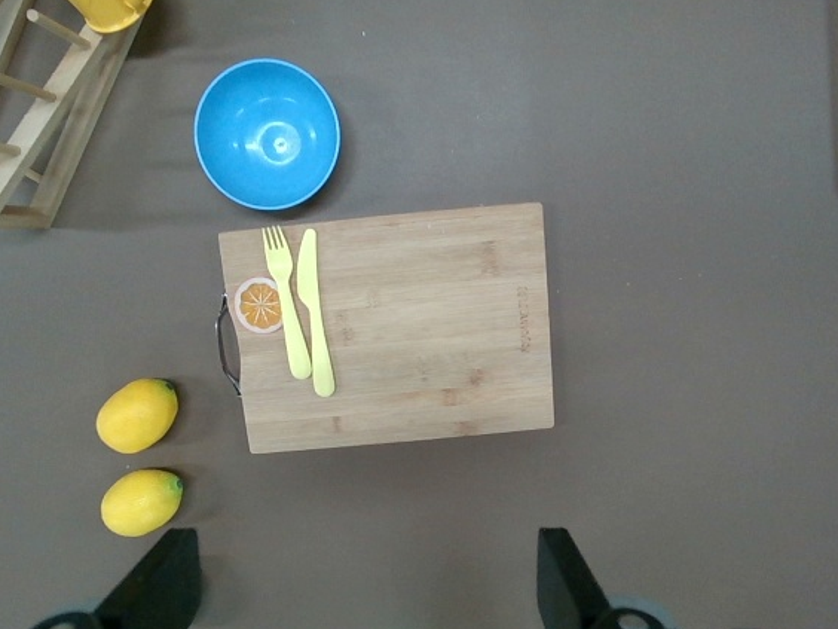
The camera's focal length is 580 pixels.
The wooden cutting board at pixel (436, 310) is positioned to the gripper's right.
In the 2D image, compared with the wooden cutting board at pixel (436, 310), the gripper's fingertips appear lower.
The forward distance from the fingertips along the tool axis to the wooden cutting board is 43 centimeters.
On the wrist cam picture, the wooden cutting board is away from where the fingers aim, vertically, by 4 centimeters up.
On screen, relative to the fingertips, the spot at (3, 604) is lower.
